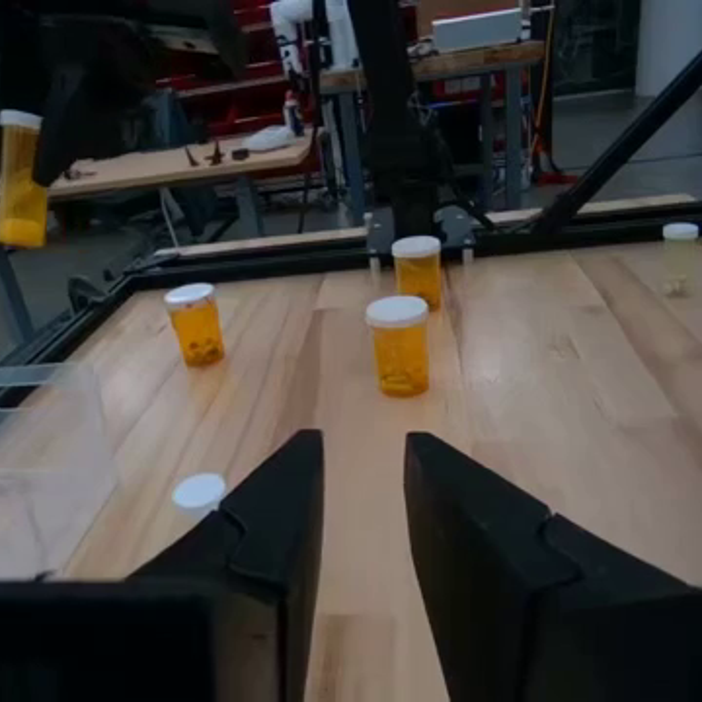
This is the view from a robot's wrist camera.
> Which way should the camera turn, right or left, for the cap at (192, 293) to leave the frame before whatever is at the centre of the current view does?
right
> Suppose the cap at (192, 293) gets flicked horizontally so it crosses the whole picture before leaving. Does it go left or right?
right
